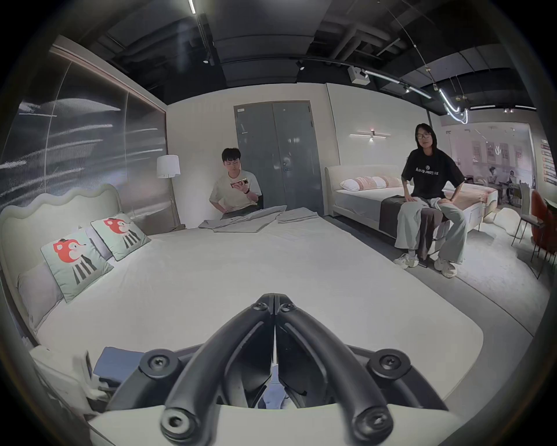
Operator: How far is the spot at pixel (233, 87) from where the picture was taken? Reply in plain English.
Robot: From where the picture was taken, the spot at pixel (233, 87) is about 2.37 m away.
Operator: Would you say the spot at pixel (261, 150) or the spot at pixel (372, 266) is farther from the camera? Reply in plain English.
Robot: Of the spot at pixel (261, 150) and the spot at pixel (372, 266), the one farther from the camera is the spot at pixel (261, 150).
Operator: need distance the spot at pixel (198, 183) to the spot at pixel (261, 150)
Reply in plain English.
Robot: In the real scene, the spot at pixel (198, 183) and the spot at pixel (261, 150) are separated by 1.30 m, point to point.
